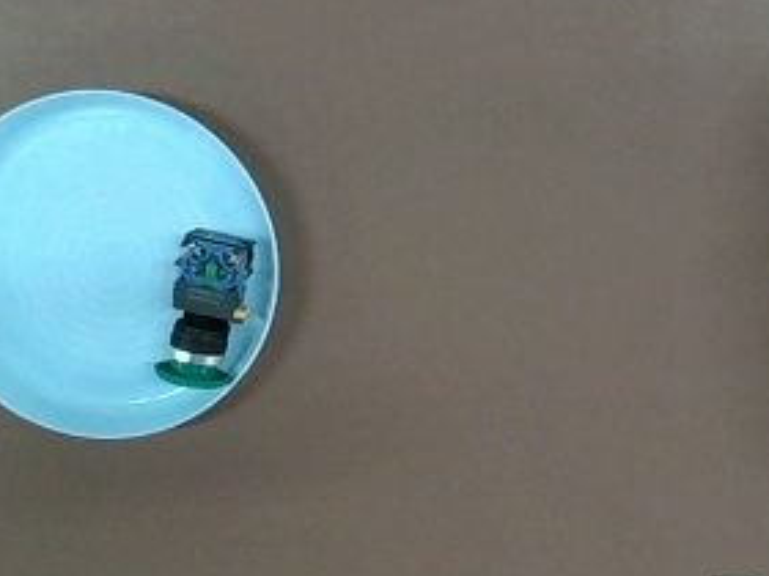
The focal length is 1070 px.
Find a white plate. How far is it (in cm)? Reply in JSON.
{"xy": [64, 209], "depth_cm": 56.2}
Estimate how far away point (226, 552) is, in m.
0.587
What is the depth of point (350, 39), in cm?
55.4
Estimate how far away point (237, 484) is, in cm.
58.2
